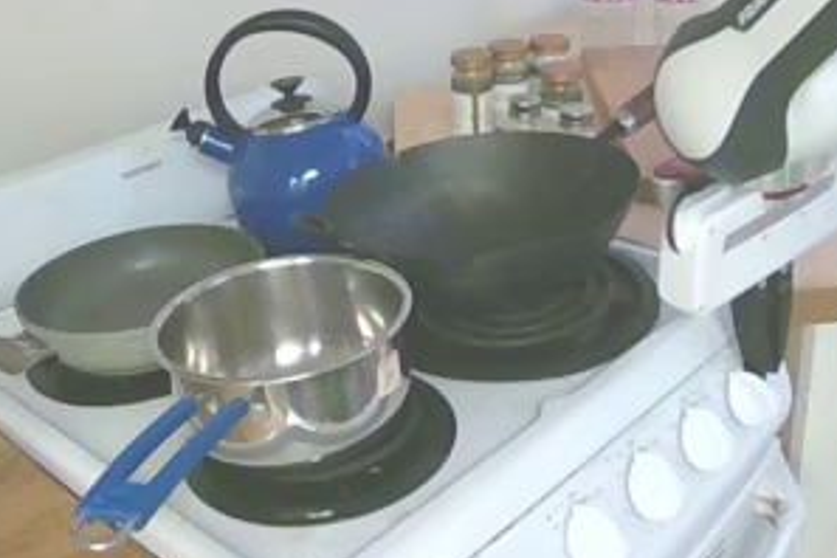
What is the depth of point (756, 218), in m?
0.77
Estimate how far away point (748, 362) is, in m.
0.85
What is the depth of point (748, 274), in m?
0.78
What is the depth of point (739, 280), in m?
0.77
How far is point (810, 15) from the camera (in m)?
0.55
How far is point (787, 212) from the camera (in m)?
0.79
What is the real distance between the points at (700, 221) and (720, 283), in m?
0.05
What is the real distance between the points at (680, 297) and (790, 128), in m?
0.19
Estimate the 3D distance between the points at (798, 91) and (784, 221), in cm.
23.2
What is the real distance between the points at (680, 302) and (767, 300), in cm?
9.8
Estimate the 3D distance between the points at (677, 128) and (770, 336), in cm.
26.7
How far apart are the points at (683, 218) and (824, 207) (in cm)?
14.9
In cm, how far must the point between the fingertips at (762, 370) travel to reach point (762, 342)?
3.9
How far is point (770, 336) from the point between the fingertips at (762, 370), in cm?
3.9
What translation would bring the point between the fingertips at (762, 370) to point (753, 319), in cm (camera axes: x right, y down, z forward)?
-1.8, -4.4, -3.3
